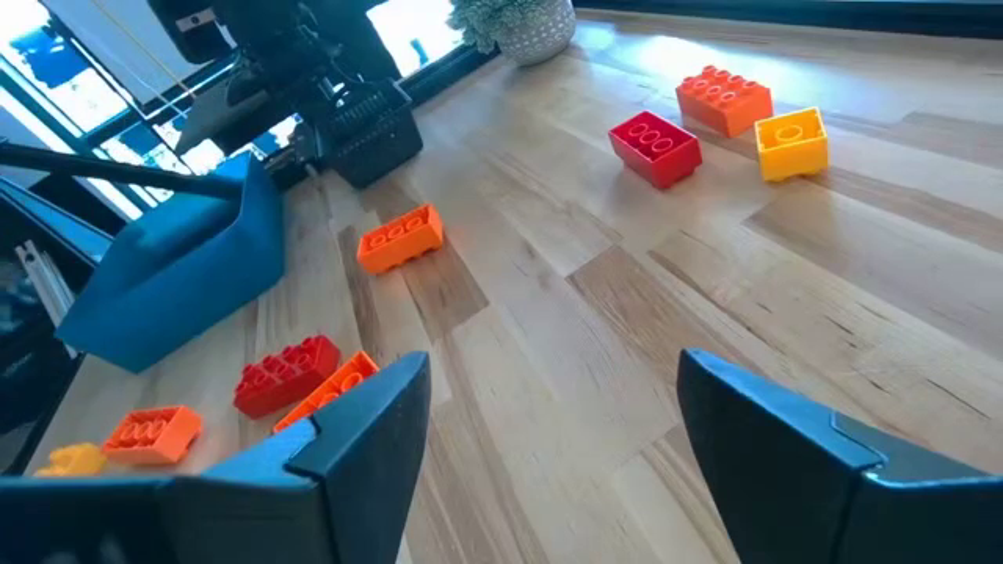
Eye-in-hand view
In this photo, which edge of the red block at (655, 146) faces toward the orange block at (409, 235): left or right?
left
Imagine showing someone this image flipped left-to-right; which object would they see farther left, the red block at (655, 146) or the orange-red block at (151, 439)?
the red block
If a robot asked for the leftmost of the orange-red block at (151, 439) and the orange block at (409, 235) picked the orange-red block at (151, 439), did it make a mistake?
no
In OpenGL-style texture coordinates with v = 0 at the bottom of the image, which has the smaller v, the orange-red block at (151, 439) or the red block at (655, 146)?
the orange-red block
